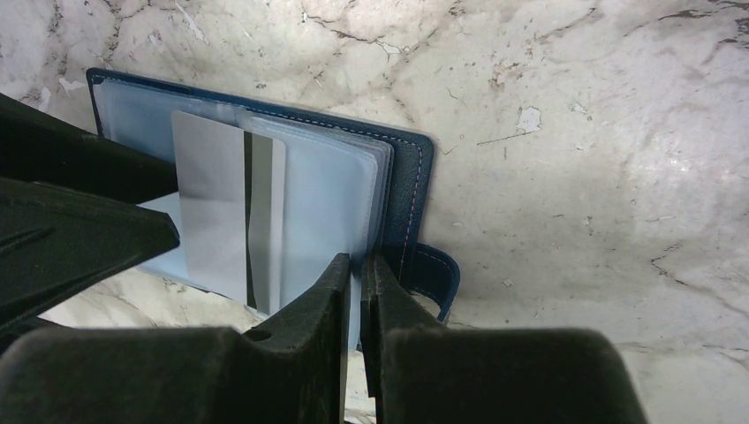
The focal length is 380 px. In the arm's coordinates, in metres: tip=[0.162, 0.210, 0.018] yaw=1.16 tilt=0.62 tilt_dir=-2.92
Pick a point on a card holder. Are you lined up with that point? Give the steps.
Card holder: pixel (425, 269)
Spot straight below the gripper: (369, 251)
Offset right in the image ≈ 0.024 m
Offset up in the image ≈ -0.003 m
Image right, in the arm's axes = (cos(yaw), sin(yaw)) = (cos(1.16), sin(1.16)) = (0.399, 0.917)
Image up, in the arm's axes = (-sin(yaw), cos(yaw)) = (-0.917, 0.399)
Move = offset right × image right + offset up × image up = 0.024 × (0.399, 0.917) + (-0.003) × (-0.917, 0.399) = (0.012, 0.021) m
New position = tip + move = (0.162, 0.210) + (0.012, 0.021) = (0.174, 0.231) m
Length of the move = √(0.012² + 0.021²) = 0.024 m
Lined up (within 0.02 m)? 0.024 ≥ 0.02, so no
